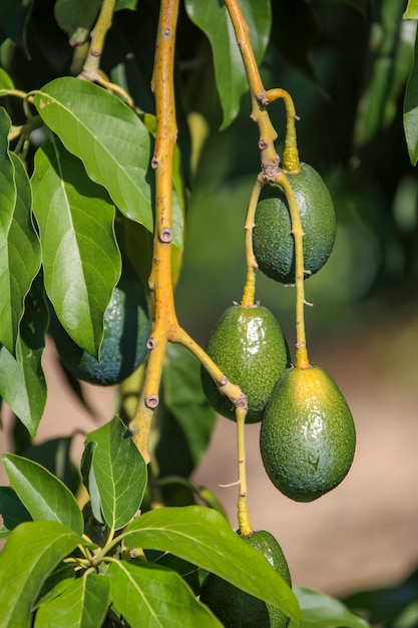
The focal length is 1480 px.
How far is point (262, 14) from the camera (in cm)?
131.3
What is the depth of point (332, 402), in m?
1.087
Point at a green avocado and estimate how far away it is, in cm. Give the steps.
Pixel: (307, 434)
Endpoints: (306, 501), (307, 368)
Size in pixels = √((307 - 306)² + (501 - 368)²) = 133 px
Actual size ≈ 9.7 cm
Depth = focal length × actual size / size in pixels = 1480 × 9.7 / 133 = 107.9 cm
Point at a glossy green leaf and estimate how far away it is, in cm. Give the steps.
Pixel: (74, 243)
Endpoints: (56, 140), (94, 355)
Size in pixels = √((94 - 56)² + (355 - 140)²) = 218 px
Actual size ≈ 16.6 cm
Depth = focal length × actual size / size in pixels = 1480 × 16.6 / 218 = 112.7 cm
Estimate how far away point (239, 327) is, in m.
1.131
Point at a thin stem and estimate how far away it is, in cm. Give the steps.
Pixel: (299, 271)
Endpoints: (291, 175), (305, 367)
Size in pixels = √((305 - 291)² + (367 - 175)²) = 193 px
Actual size ≈ 14.1 cm
Depth = focal length × actual size / size in pixels = 1480 × 14.1 / 193 = 108.1 cm
